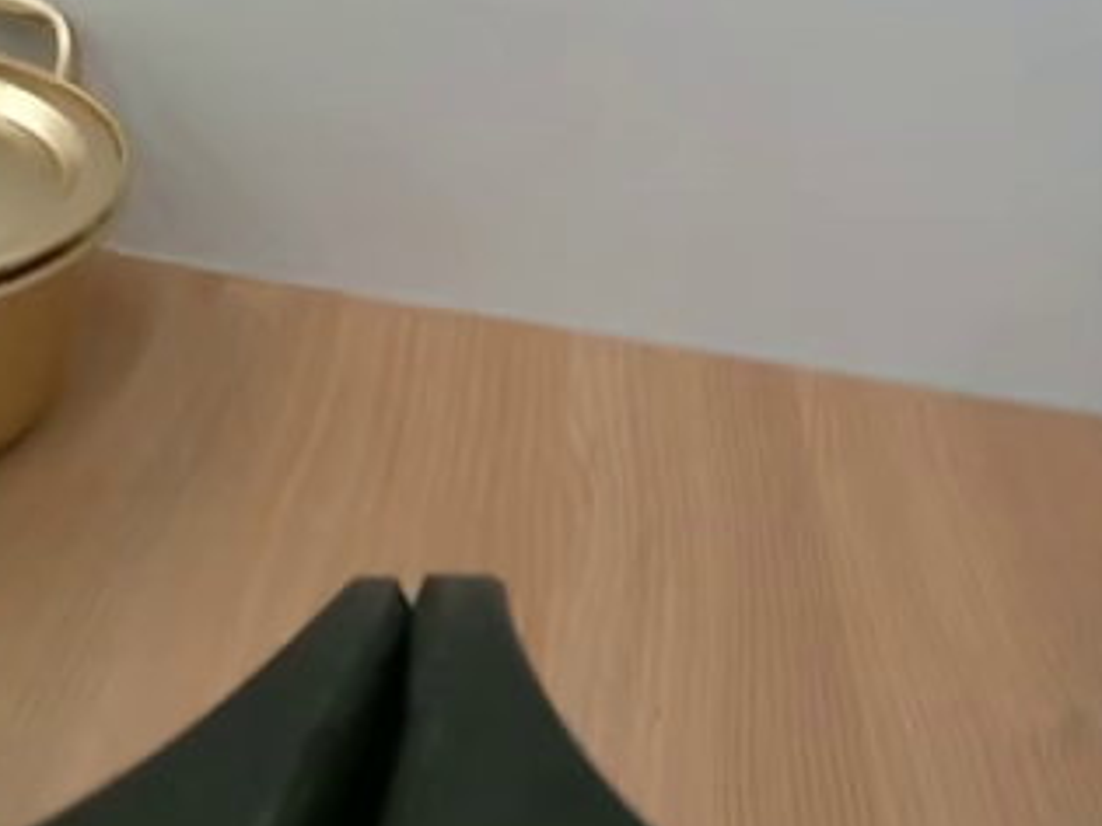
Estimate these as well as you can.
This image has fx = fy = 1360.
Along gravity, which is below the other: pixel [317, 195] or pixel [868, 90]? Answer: Pixel [317, 195] is lower.
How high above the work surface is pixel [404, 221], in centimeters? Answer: It's 3.1 centimetres up.
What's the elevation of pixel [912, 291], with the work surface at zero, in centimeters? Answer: It's 3.9 centimetres up.
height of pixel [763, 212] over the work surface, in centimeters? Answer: It's 5.9 centimetres up.
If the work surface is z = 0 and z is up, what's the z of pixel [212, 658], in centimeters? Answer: It's 0.0 centimetres up.
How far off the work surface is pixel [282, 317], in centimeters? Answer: It's 0.0 centimetres up.
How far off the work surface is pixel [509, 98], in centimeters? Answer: It's 8.4 centimetres up.
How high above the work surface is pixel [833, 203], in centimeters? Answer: It's 6.7 centimetres up.
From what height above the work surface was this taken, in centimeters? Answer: It's 24.8 centimetres up.
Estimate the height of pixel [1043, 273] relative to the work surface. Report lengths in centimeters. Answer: It's 5.5 centimetres up.
